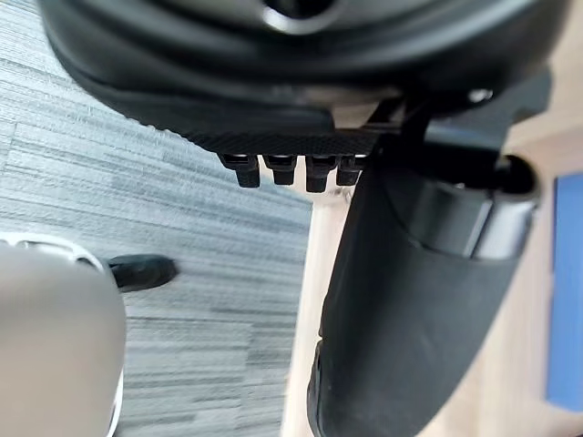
[request] How far would I have to move to get from the surface at (x=285, y=228) to the surface at (x=540, y=367) in a straight line?
[reply] approximately 513 millimeters
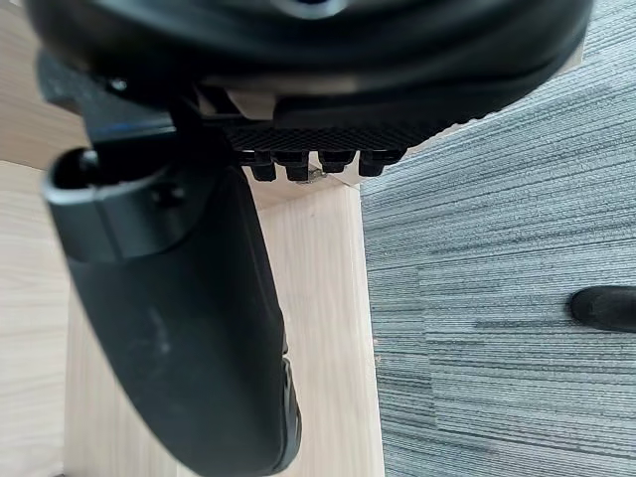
[request] How far would I have to move to get from the surface at (x=546, y=439) to the surface at (x=581, y=245) in a straight line?
[reply] approximately 313 millimeters
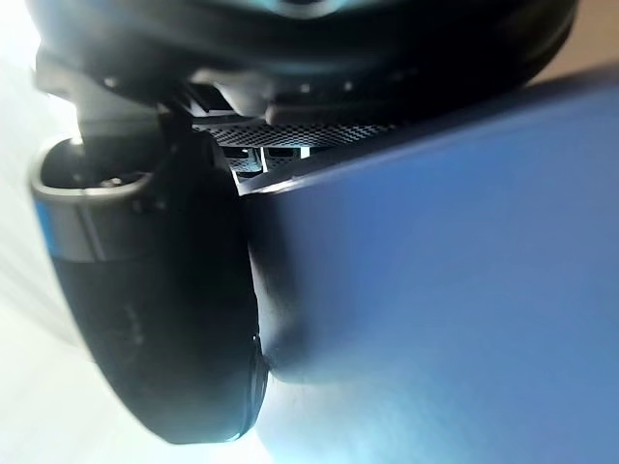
[request] How far would I have to move to get from the surface at (x=316, y=293) to the surface at (x=314, y=25) in a straight line?
[reply] approximately 54 millimeters
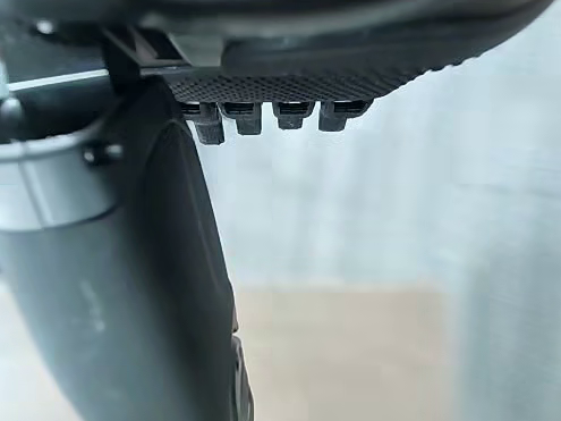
[request] How far would I have to move to get from the surface at (x=224, y=299) to the surface at (x=345, y=203) in a straight line?
[reply] approximately 716 millimeters
